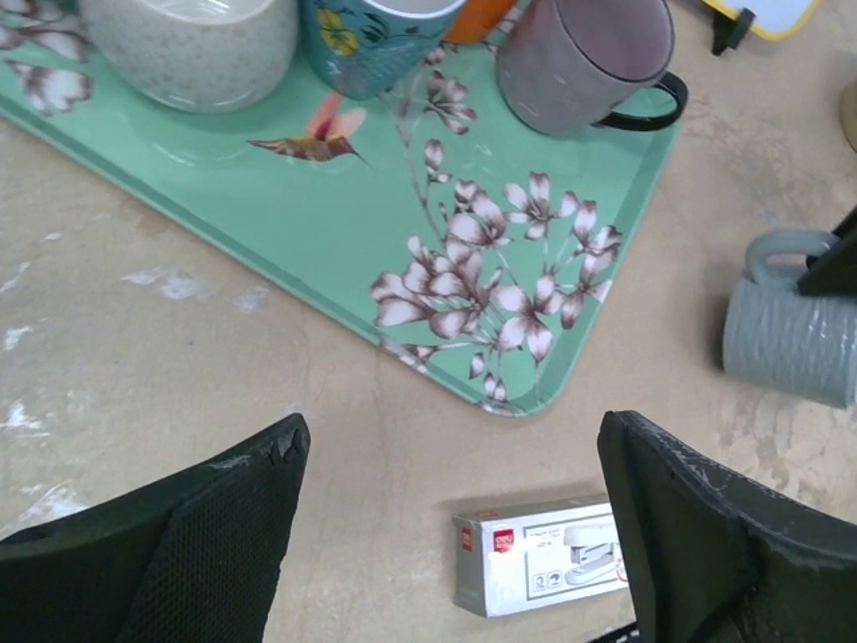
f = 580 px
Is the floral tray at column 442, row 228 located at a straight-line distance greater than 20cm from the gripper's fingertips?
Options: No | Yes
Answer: Yes
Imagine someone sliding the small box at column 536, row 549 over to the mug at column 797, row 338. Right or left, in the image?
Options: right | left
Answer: right
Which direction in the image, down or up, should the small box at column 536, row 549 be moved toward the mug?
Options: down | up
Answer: up
